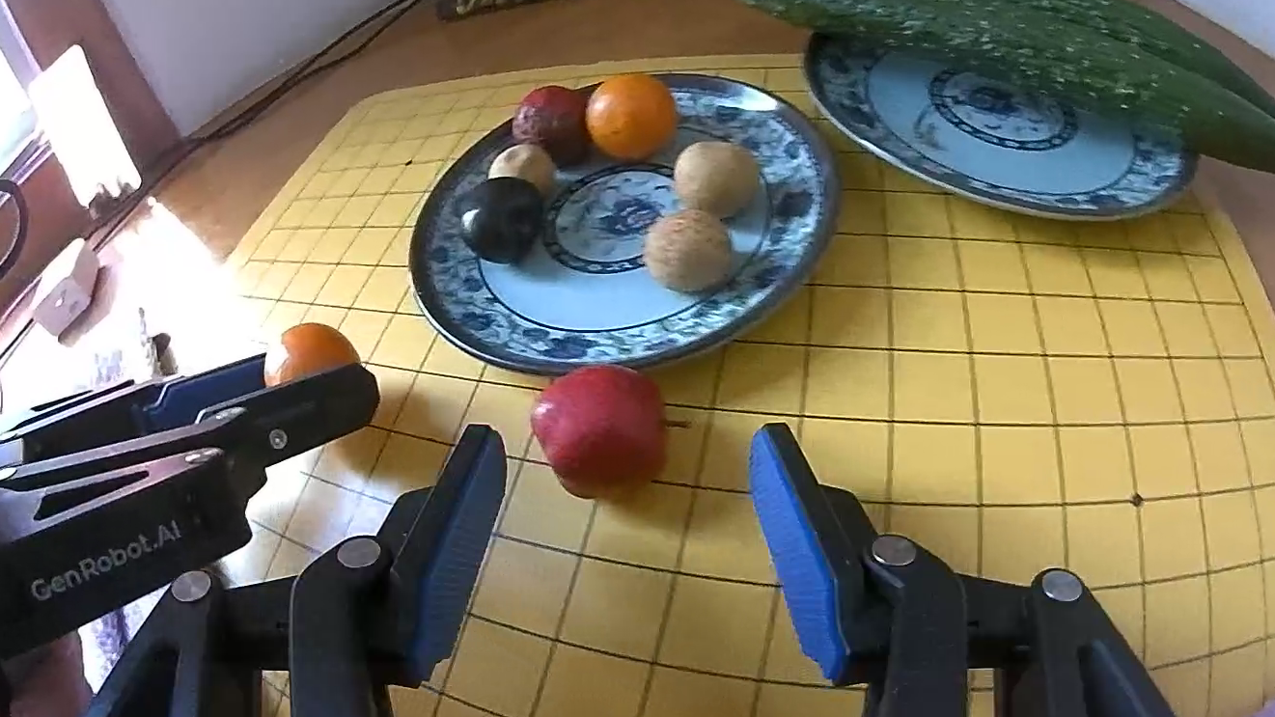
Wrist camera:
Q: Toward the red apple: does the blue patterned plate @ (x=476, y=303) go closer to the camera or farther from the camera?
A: closer
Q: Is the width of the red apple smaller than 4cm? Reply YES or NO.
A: YES
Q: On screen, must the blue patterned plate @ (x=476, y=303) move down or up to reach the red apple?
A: down
